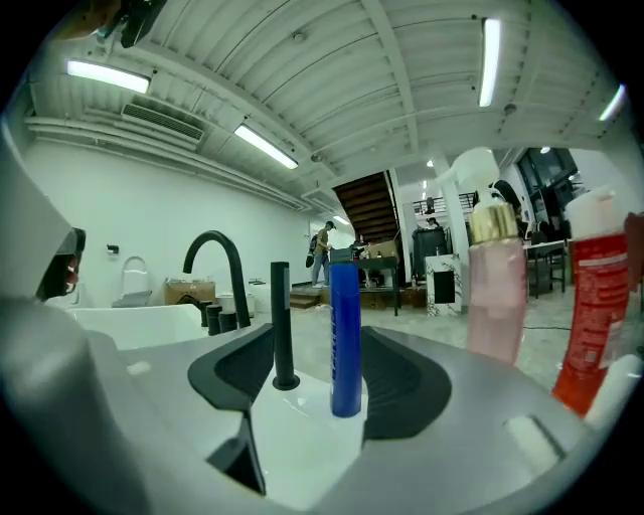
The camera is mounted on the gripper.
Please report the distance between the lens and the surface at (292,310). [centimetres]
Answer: About 260 centimetres.
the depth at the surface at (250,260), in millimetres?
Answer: Around 2868 millimetres.
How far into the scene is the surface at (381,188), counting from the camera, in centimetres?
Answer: The camera is 319 centimetres from the surface at (381,188).
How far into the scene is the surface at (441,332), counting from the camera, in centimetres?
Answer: Its depth is about 117 centimetres.
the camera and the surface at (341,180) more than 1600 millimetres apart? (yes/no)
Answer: Yes.
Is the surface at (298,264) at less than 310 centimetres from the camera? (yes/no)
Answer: No.
